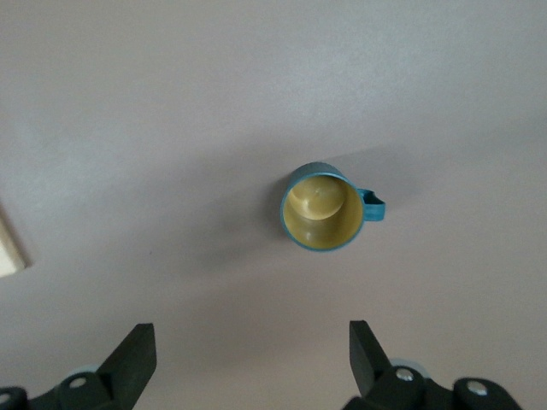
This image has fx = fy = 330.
(1) Is the surface at (187, 131) at less than 7.5 inches from the camera?
Solution: no
(2) I need to know if the surface at (448, 34) is closer than 6.6 inches to the camera.
Solution: no
(3) Distance of the surface at (20, 54) from the lens? Tell me briefly.
Solution: About 15.5 inches.
(4) So how far away from us is the surface at (379, 167) in this picture? Tell me briefly.
Solution: Somewhere near 15.8 inches.
(5) Could you tell me how far apart the surface at (187, 131) and the surface at (379, 167) really are? Tell me briefly.
Solution: roughly 9.4 inches
